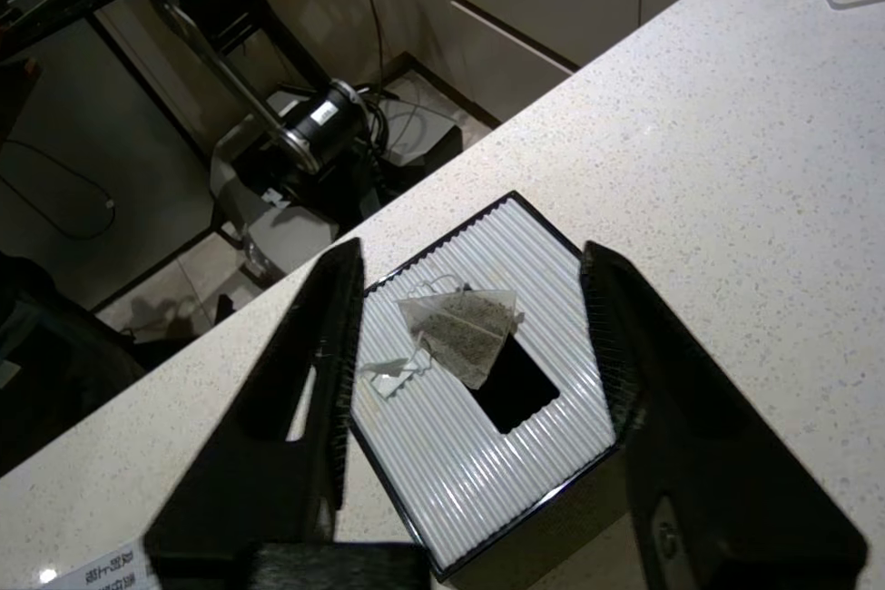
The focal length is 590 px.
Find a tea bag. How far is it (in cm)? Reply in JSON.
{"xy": [460, 320], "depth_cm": 25.9}
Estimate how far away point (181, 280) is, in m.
1.76
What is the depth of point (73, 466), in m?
0.46
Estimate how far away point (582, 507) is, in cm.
26.1
